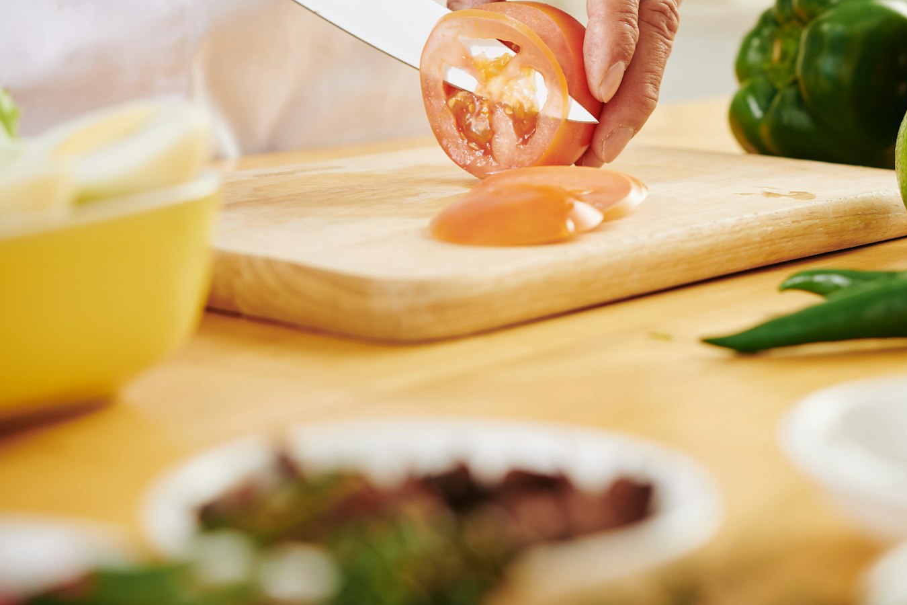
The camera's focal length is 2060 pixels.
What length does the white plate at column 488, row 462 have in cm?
12.7cm
